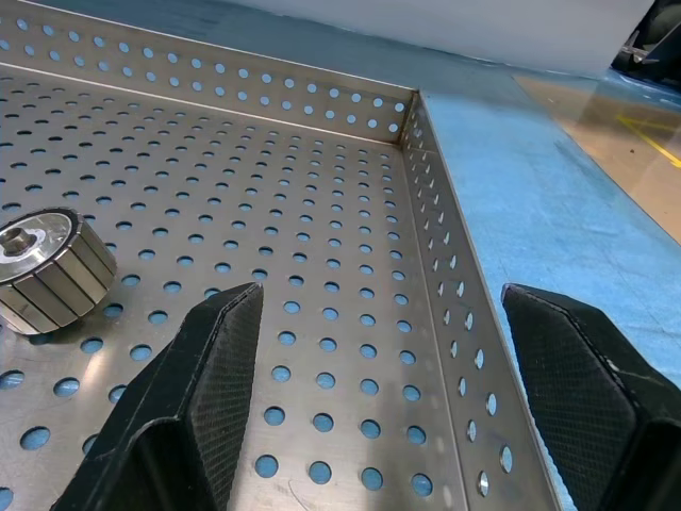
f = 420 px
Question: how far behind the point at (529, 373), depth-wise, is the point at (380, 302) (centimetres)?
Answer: 7.9

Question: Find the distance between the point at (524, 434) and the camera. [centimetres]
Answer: 9.7

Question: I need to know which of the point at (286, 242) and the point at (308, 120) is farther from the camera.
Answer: point at (308, 120)

